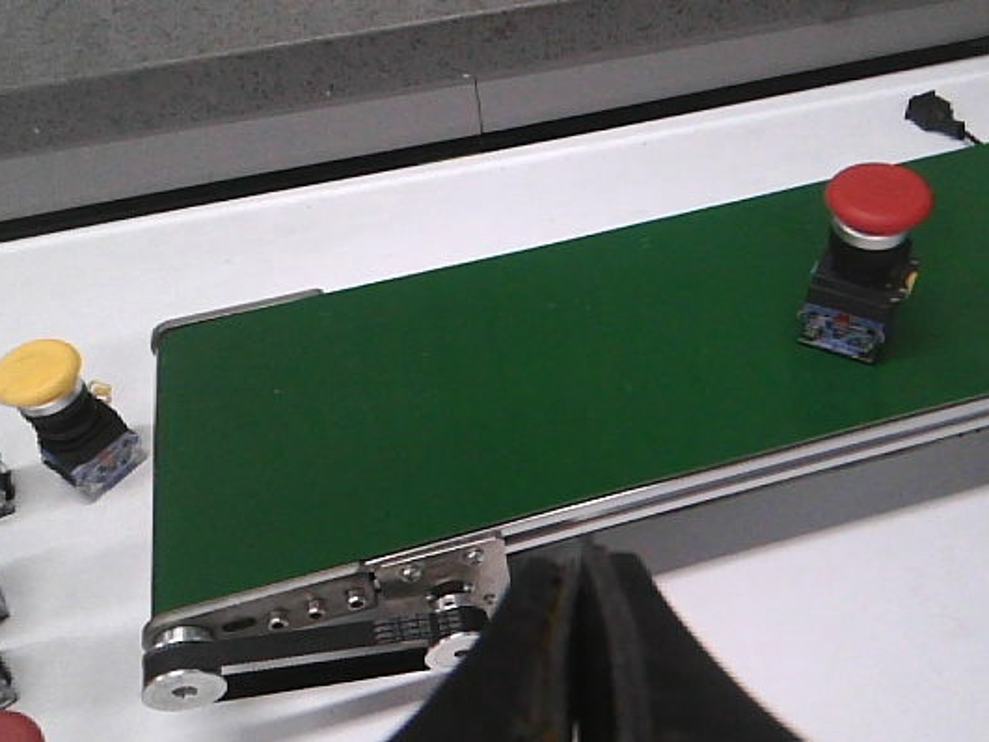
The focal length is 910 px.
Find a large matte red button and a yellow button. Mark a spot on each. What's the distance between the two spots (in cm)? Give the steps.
Large matte red button: pixel (880, 200), depth ≈ 33.1 cm
Yellow button: pixel (36, 373), depth ≈ 40.0 cm
Gap across the image ≈ 34.9 cm
Depth gap = 40.0 - 33.1 = 6.9 cm
Total distance = √(gap across the image² + depth gap²) = √(34.9² + 6.9²) = 35.6 cm
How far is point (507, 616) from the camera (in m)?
0.100
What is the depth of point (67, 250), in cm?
56.5
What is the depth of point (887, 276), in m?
0.350
